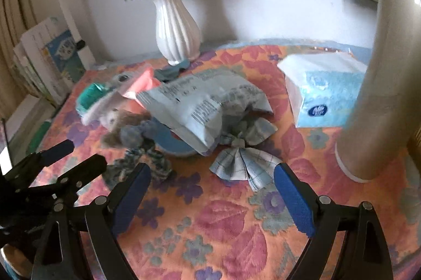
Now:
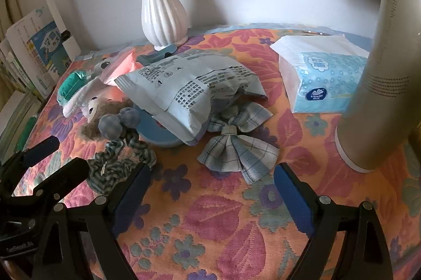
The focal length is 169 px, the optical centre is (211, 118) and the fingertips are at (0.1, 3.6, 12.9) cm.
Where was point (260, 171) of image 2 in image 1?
[264, 180]
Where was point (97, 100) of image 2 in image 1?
[118, 112]
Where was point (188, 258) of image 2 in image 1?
[197, 256]
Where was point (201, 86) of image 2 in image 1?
[214, 105]
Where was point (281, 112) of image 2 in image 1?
[286, 127]
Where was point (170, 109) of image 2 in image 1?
[187, 124]
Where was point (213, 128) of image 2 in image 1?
[224, 141]
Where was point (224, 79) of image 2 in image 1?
[234, 98]
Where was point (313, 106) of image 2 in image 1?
[314, 121]
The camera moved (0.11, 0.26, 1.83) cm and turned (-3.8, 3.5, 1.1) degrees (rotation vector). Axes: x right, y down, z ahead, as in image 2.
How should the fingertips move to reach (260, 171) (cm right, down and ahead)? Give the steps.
Same point in image 1: (264, 180)
Lens distortion: small
Without the rotation = (264, 180) rotated by (3.8, -3.5, -1.1) degrees = (253, 166)
Disparity in x = 253 - 260 = -7 px, too small to triangulate
Depth by eye ≈ 12.6 cm
Right of the camera ≈ 3.9 cm
Down from the camera ≈ 4.2 cm
Offset = (right, down, depth) - fingertips = (3.9, 4.2, 12.6) - (0.1, 3.6, 12.9) = (3.8, 0.6, -0.3) cm
Between the fingers? maybe
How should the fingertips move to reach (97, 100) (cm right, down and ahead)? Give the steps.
Same point in image 1: (118, 112)
Lens distortion: too large to triangulate
Depth by eye ≈ 14.0 cm
Right of the camera ≈ -11.3 cm
Down from the camera ≈ -1.8 cm
Offset = (right, down, depth) - fingertips = (-11.3, -1.8, 14.0) - (0.1, 3.6, 12.9) = (-11.4, -5.4, 1.1) cm
Between the fingers? no
